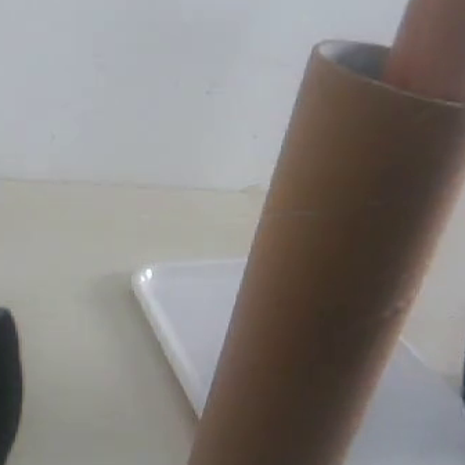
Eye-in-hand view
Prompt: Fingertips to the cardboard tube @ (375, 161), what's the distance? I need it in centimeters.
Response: The fingertips are 6.6cm from the cardboard tube @ (375, 161).

